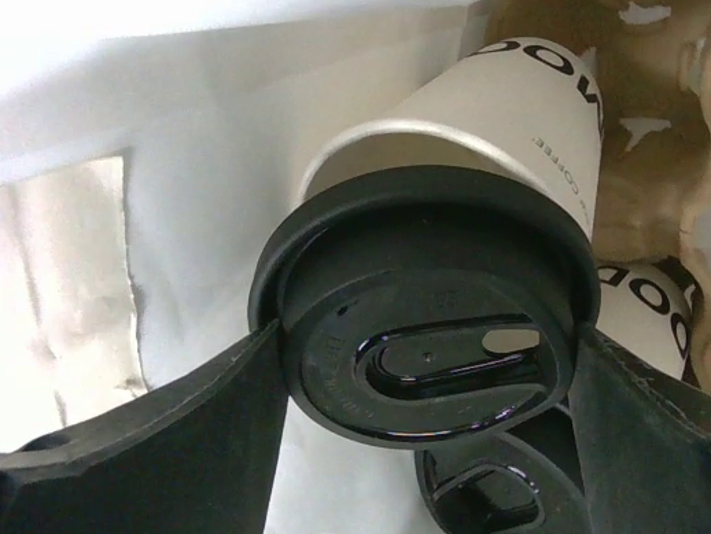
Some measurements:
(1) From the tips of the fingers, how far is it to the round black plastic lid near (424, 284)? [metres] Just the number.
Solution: 0.035
